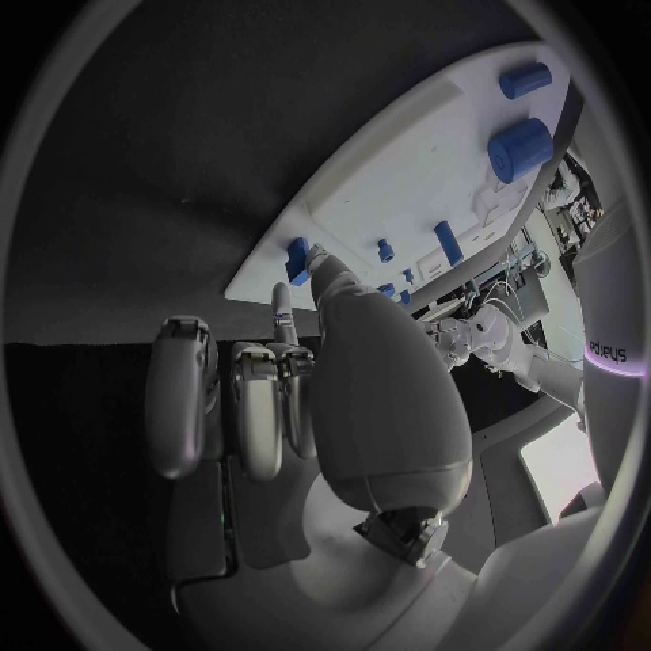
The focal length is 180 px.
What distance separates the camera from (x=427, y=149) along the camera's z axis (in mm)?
76

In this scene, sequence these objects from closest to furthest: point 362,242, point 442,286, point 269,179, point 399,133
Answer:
point 399,133
point 269,179
point 362,242
point 442,286

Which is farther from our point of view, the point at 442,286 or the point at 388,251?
the point at 442,286

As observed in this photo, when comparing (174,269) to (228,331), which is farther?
(228,331)

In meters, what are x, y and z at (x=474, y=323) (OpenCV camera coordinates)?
(0.377, -0.003, 0.358)

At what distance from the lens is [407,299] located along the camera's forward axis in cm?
36.2

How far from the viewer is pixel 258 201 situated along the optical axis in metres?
0.102

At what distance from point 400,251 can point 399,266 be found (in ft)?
0.236

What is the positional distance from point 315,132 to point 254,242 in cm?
7.8

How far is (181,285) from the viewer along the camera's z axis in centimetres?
12.9

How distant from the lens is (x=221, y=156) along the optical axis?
0.069 metres

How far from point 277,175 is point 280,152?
1.3cm

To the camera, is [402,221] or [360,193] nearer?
[360,193]

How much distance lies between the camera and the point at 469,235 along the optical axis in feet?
0.686

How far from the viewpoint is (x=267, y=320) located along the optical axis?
26.4cm

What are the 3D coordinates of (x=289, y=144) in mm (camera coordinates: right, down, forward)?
(-17, -77, 78)

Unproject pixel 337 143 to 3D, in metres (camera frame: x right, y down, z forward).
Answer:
(0.009, -0.084, 0.085)

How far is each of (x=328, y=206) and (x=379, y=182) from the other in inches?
1.28

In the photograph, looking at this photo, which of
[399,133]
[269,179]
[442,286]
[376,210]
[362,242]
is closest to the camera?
[399,133]

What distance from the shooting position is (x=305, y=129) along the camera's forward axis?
0.242 feet

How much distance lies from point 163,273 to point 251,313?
0.125 m

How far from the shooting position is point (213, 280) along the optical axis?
0.144 m

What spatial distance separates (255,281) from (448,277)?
49.7cm
